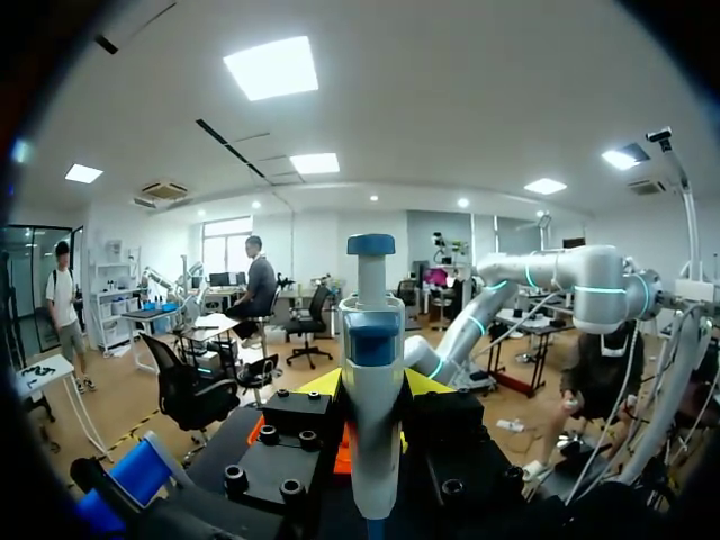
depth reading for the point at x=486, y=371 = 242 cm
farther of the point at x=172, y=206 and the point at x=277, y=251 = The point at x=277, y=251
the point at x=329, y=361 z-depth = 297 cm
